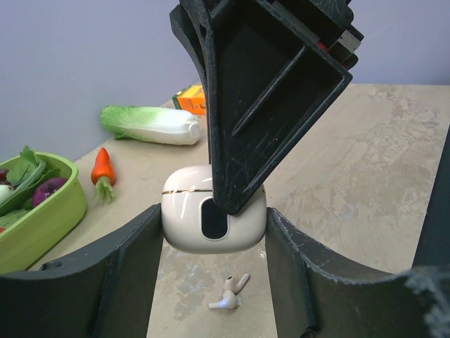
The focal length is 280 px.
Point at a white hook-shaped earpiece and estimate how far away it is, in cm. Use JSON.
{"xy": [230, 284], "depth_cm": 29.3}
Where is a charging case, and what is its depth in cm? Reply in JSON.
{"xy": [195, 227], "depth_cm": 12.9}
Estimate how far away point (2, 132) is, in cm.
55.3
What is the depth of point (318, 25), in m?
0.12
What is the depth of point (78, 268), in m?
0.07
